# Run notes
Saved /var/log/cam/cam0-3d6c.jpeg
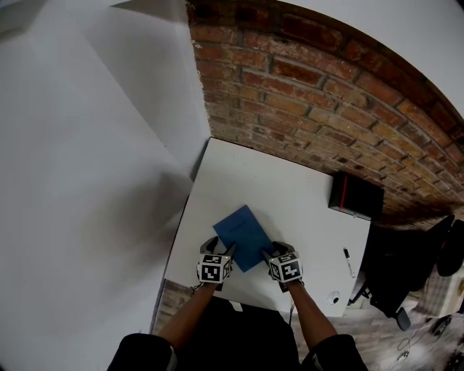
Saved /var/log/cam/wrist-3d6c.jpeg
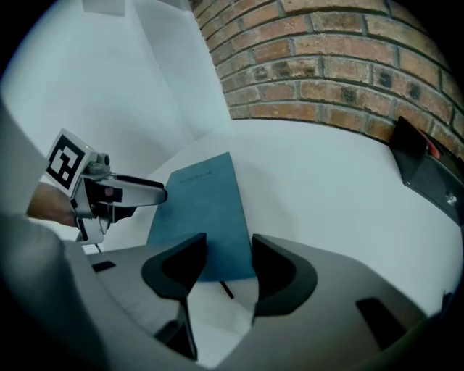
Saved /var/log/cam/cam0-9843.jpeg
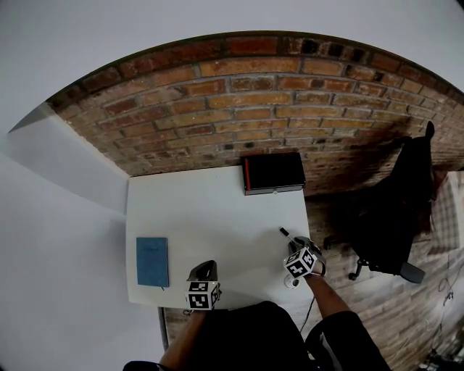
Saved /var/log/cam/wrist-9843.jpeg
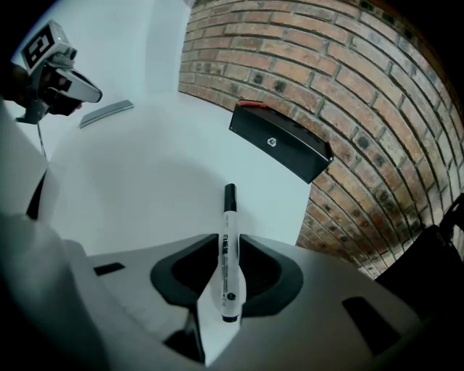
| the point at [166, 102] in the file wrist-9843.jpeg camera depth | 0.350 meters |
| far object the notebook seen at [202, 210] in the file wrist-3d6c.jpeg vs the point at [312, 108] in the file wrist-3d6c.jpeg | the point at [312, 108] in the file wrist-3d6c.jpeg |
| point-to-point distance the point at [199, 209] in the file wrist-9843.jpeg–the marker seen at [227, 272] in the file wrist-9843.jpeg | 0.078 meters |
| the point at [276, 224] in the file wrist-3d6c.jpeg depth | 0.113 meters |
